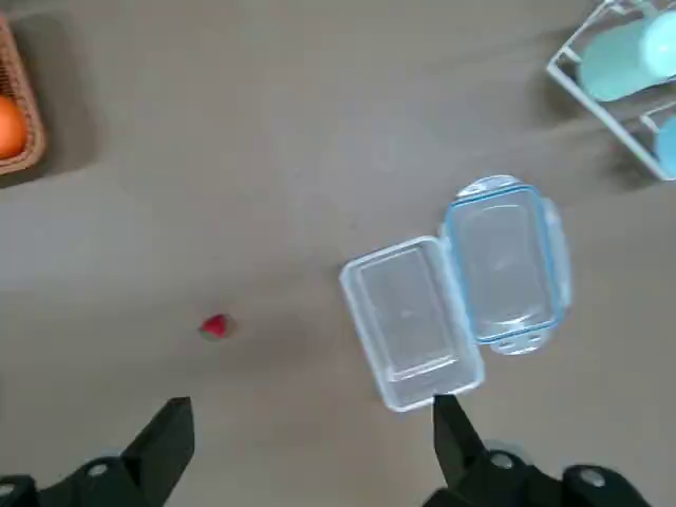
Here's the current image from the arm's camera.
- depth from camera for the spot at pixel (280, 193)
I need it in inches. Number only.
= 21.6
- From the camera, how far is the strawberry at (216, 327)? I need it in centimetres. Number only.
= 55.4
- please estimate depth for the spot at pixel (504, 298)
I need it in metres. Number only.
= 0.560
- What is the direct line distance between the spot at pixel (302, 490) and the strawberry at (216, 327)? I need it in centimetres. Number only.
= 27.4
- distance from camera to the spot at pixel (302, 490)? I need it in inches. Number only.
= 23.4
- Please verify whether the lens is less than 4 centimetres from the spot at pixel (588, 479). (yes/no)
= no
